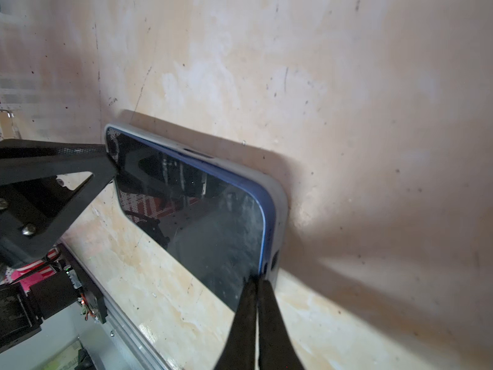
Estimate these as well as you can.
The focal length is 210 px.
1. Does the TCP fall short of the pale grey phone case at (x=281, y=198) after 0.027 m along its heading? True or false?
false
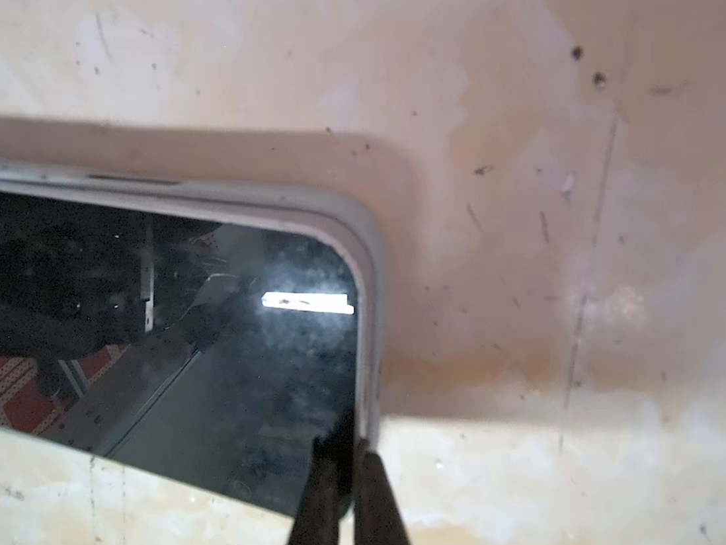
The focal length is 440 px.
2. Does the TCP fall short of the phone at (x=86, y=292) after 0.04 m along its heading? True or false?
false
